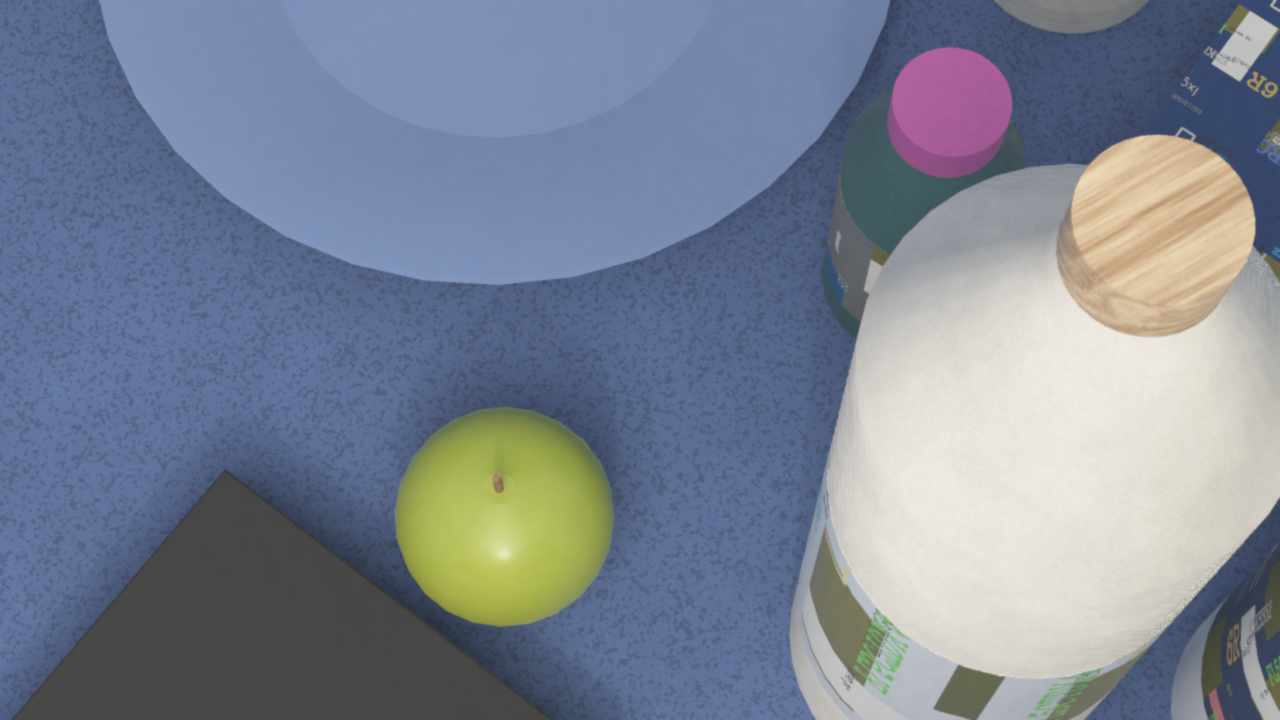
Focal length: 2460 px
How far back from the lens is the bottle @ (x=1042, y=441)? 0.440m
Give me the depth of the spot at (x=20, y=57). 0.757m
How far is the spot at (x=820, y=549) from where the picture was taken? 0.580m
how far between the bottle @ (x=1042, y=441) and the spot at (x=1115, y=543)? 0.028m
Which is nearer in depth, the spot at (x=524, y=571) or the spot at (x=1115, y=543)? the spot at (x=1115, y=543)
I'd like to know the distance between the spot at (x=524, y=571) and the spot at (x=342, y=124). 0.164m
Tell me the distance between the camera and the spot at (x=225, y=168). 0.726m
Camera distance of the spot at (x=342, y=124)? 0.741m
